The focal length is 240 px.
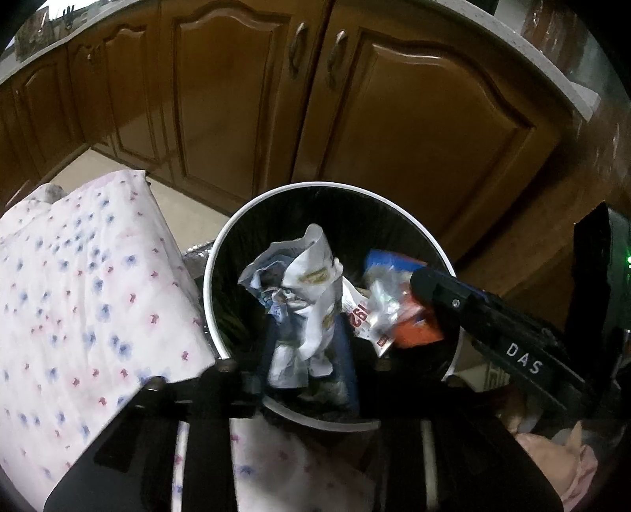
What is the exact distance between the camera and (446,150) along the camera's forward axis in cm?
35.1

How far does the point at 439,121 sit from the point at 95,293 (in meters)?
0.511

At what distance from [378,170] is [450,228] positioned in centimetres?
20.6

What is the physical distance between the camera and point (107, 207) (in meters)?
0.184

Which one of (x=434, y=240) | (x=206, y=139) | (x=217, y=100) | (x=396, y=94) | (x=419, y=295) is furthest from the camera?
(x=206, y=139)

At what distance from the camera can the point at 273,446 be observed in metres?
0.117

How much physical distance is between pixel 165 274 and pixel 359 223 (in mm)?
186

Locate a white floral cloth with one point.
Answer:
[87,299]

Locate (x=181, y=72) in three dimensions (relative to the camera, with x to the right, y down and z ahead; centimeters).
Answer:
(-30.8, -47.4, 41.9)

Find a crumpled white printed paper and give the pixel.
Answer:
(316, 292)

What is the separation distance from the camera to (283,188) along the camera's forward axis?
201 mm

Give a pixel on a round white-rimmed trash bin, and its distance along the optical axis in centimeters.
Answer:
(221,252), 16.1 centimeters

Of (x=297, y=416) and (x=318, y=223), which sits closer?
(x=297, y=416)

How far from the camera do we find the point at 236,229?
6.90 inches

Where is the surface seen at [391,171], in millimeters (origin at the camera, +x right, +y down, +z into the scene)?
(174, -176, 441)

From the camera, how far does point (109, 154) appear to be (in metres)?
0.847

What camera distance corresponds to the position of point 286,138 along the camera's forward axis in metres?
0.479

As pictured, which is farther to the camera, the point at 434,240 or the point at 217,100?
the point at 217,100

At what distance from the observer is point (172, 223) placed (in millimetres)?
767

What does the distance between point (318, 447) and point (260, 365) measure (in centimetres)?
9.6
